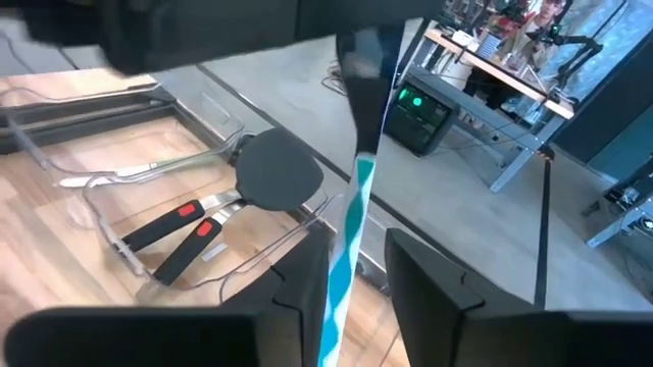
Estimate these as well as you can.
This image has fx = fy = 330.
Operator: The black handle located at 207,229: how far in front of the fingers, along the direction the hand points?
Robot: Estimated 26.7 centimeters.
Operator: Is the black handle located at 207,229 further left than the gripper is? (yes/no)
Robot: yes
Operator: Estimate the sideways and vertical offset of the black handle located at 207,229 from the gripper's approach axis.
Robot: Go 15.8 centimeters to the left and 14.0 centimeters down.
